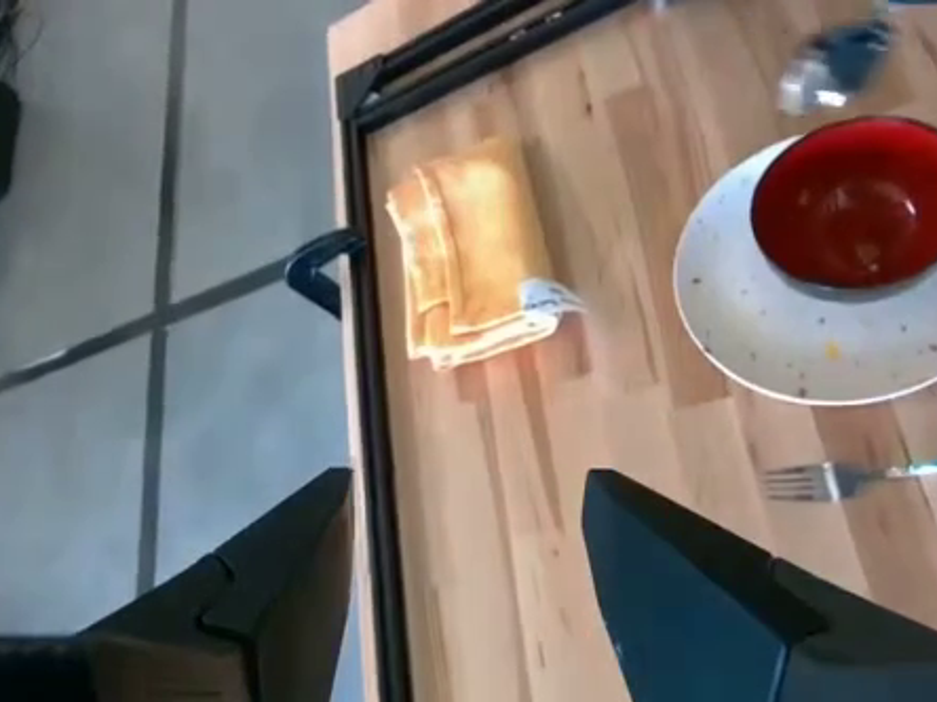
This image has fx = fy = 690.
Question: Would shifting the gripper slightly rightward, as seen by the camera, bring it nearer to the fork at pixel x=830, y=481?
Answer: Yes

Question: After mirroring the image left-to-right, on which side of the gripper, right or left, would the fork at pixel x=830, y=481 sit?
Answer: Left

